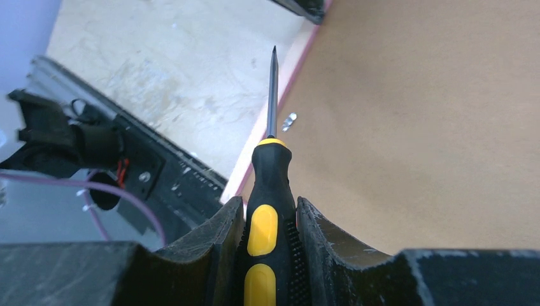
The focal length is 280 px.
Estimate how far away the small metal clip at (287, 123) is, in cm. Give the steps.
Physical span ≈ 2.4 cm
Endpoints: (282, 131), (295, 113)
Span in the image = √((295 - 282)² + (131 - 113)²) = 22 px
Depth = focal length × physical span / span in the image = 280 × 2.4 / 22 = 30.5 cm
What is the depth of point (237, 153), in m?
0.34
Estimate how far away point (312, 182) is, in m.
0.29
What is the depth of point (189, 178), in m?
0.37
